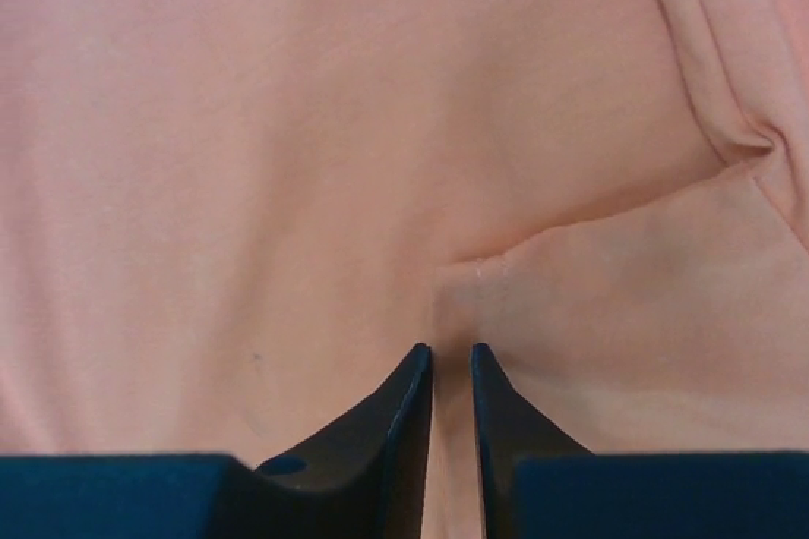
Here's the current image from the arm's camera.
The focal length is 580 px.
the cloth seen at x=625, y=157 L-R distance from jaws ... 41 millimetres to the right
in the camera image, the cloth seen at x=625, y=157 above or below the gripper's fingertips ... above
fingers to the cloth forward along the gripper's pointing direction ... 27 millimetres
